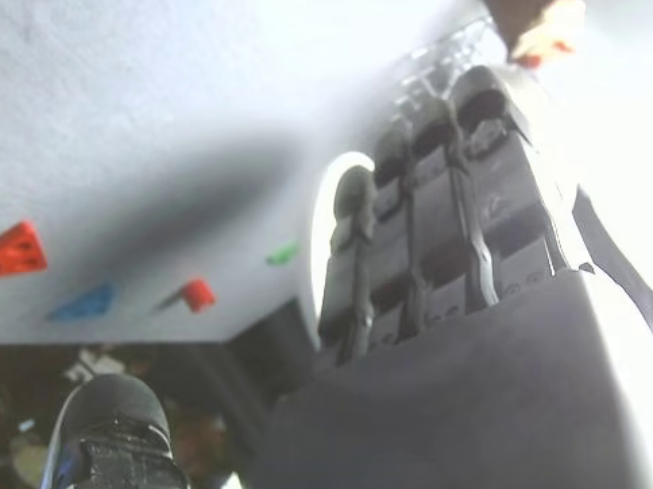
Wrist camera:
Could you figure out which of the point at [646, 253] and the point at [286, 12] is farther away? The point at [646, 253].
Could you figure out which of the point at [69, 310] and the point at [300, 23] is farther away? The point at [69, 310].
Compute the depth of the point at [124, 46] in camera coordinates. 21.5 cm.
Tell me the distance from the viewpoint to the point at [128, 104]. 24.5 cm.
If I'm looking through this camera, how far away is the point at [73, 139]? 24.5 cm.
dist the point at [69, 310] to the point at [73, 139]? 21.5 cm.
